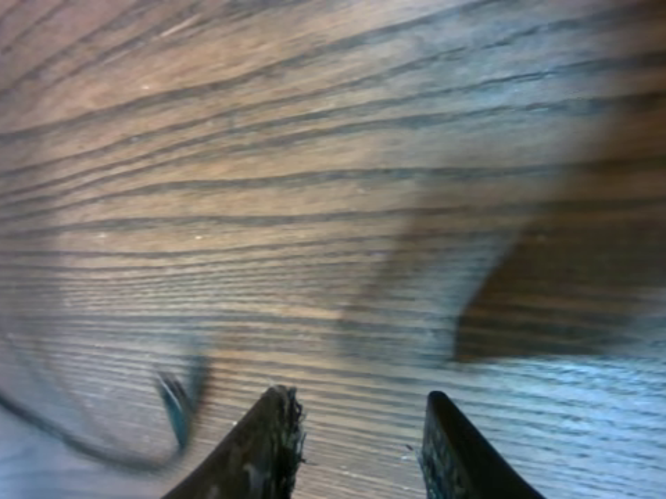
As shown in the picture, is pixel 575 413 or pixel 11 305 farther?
pixel 11 305

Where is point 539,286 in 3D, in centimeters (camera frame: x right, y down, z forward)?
(4.0, 0.7, 8.5)

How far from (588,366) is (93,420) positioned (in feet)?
0.705

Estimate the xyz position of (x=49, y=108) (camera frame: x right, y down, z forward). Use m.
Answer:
(-0.079, -0.039, 0.131)

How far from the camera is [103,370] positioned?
18.9cm

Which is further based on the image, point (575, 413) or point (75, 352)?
point (75, 352)

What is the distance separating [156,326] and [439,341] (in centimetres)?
9.9

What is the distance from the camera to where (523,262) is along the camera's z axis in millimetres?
84

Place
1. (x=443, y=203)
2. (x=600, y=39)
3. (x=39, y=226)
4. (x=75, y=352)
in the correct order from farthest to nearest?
(x=75, y=352), (x=39, y=226), (x=443, y=203), (x=600, y=39)

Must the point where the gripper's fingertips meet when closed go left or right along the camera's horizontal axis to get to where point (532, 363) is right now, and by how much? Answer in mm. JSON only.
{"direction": "right", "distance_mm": 36}

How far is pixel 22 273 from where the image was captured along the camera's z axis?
0.184 metres

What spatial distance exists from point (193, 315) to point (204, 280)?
0.054ft

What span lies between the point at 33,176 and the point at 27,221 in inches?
0.89

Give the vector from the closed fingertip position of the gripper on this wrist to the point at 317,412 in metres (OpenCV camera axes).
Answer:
(-0.011, 0.014, 0.040)

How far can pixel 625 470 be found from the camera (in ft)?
0.307

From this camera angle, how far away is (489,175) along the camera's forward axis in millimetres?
80

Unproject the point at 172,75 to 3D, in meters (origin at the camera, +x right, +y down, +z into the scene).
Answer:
(-0.036, -0.040, 0.105)

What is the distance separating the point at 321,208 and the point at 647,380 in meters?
0.075

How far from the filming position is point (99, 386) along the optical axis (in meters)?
0.197

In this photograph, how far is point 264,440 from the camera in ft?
0.237

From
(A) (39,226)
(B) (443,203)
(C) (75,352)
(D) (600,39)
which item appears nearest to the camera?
(D) (600,39)

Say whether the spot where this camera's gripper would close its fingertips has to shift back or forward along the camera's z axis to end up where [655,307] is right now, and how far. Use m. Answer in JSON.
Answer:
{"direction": "back", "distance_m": 0.019}

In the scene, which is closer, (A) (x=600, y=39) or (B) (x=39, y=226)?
(A) (x=600, y=39)

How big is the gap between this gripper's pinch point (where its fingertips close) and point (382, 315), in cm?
2.3

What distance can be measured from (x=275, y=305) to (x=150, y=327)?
5.9cm

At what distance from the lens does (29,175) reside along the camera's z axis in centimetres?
15.1

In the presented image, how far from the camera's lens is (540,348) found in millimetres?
91
